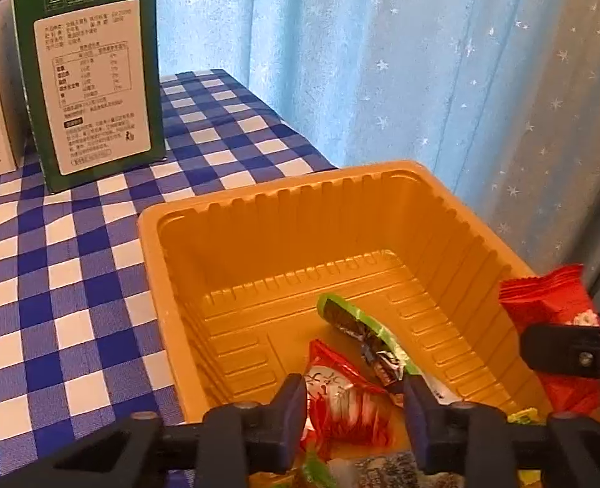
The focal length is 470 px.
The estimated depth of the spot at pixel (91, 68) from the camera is 36.0 cm.
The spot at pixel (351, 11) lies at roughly 69.6 cm from the camera.
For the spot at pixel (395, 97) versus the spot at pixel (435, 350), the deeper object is the spot at pixel (395, 97).
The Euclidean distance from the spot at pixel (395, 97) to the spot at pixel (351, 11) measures 18.0 cm.
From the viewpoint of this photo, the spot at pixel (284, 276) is 34.0 cm away.
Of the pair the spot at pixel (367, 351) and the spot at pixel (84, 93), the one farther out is the spot at pixel (84, 93).
